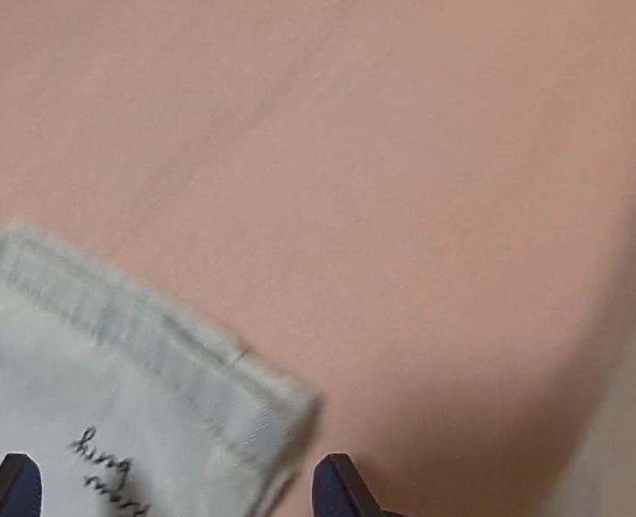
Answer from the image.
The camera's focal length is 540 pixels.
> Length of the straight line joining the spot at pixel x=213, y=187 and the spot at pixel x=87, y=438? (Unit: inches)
3.5
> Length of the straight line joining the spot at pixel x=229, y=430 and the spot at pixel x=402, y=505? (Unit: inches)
1.9
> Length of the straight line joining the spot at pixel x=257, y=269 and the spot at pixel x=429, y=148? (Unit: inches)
2.5
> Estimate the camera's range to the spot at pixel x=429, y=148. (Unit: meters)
0.162
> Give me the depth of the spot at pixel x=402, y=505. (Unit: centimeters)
11.1
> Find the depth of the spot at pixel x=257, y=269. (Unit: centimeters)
15.4
